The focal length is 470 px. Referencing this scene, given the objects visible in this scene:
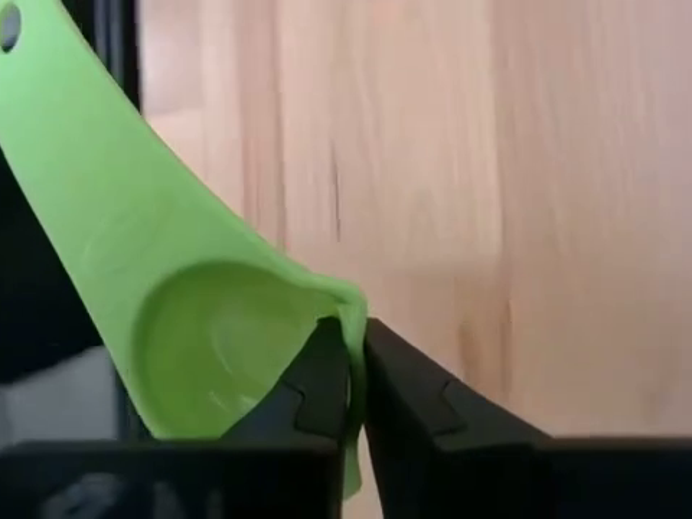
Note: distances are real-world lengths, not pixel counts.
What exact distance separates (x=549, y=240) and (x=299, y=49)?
0.422 feet

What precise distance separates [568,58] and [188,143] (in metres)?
0.165

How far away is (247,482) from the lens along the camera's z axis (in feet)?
0.110

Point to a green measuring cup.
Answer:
(198,289)

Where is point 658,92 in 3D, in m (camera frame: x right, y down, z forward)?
(0.097, -0.052, 0.152)

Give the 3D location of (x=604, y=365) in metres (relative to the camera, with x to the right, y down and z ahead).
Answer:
(0.083, 0.034, 0.157)

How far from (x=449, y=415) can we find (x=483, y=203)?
121 millimetres

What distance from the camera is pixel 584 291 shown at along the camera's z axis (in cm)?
15.9

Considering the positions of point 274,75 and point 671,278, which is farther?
point 274,75

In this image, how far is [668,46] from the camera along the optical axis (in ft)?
0.497

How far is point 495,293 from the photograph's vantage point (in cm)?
17.0

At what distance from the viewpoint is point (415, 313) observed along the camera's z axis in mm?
181

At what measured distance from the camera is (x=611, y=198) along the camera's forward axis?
0.514 feet

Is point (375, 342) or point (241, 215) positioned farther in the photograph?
point (241, 215)

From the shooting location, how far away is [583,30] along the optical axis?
0.160m

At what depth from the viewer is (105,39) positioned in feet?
0.809

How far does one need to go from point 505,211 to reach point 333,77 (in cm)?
8.9

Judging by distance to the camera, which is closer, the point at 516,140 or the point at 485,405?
the point at 485,405
